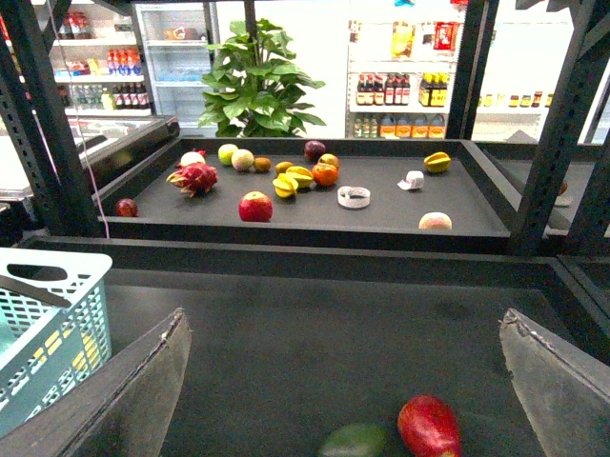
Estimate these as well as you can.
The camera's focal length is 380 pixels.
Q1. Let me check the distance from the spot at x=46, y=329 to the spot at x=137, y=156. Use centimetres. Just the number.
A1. 99.6

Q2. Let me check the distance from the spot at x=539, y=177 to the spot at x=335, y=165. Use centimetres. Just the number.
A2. 68.6

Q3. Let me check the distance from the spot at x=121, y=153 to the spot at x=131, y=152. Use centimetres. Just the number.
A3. 5.6

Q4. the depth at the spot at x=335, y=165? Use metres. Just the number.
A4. 1.319

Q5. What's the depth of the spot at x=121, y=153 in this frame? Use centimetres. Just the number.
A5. 122.9

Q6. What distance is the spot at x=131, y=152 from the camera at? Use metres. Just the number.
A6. 1.283

